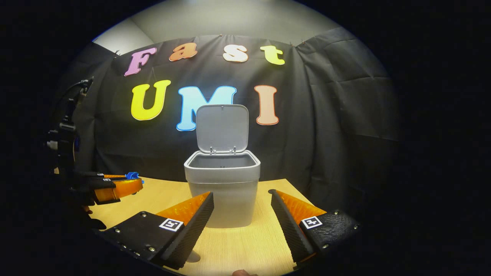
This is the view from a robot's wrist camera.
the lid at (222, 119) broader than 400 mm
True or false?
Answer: False.
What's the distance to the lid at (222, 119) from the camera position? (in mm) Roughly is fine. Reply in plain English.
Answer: The camera is 430 mm from the lid at (222, 119).
